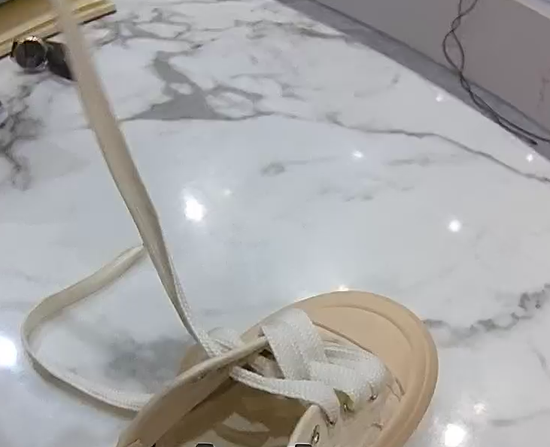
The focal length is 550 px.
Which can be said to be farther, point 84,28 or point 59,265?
point 84,28

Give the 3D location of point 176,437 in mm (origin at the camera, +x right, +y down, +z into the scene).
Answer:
(-46, 98, 244)

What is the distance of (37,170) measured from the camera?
1.452 feet

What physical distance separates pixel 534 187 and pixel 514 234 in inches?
3.53

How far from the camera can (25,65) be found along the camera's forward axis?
1.820 ft

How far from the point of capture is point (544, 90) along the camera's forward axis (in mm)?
1408

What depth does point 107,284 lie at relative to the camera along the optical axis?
364mm

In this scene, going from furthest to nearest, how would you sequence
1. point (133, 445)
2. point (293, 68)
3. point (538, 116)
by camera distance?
point (538, 116)
point (293, 68)
point (133, 445)

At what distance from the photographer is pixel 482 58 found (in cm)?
151.2

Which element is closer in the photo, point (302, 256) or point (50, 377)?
point (50, 377)

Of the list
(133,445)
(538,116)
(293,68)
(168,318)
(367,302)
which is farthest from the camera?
(538,116)

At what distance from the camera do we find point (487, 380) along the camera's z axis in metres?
0.343

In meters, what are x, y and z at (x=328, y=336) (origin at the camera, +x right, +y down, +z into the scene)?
(0.027, 0.057, 0.282)

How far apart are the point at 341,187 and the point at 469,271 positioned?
12.5cm

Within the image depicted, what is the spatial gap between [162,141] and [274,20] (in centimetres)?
31.5

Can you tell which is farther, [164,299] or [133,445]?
[164,299]

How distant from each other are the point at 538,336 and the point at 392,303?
154 mm

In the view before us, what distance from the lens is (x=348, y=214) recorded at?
0.443 m

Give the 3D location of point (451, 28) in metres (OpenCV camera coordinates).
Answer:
(0.514, -0.589, 1.547)

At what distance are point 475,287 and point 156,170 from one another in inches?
10.56

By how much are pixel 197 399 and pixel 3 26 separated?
56.5 cm

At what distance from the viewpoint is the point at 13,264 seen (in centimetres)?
36.6

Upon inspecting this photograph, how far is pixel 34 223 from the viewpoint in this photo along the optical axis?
1.302 ft
